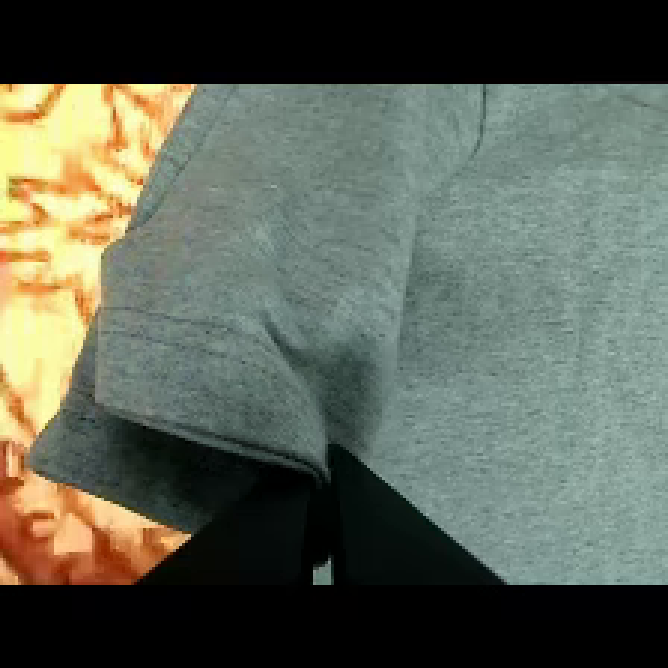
<question>Does the spot at [87, 254] fall at a range of less than 18 centimeters from the camera?</question>
<answer>nope</answer>
<question>Range to the spot at [46, 138]?</question>
<answer>23.2 centimeters</answer>
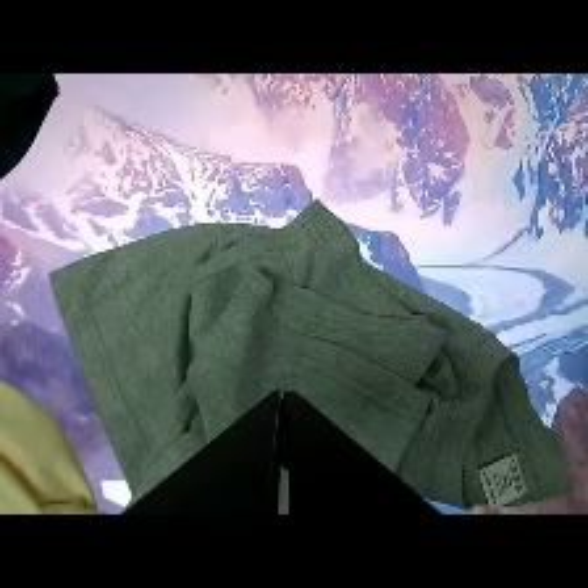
<question>Does the spot at [258, 271] fall at a range of less than 60 centimeters from the camera?</question>
<answer>yep</answer>
<question>Range to the spot at [539, 284]?</question>
<answer>49.5 centimeters</answer>
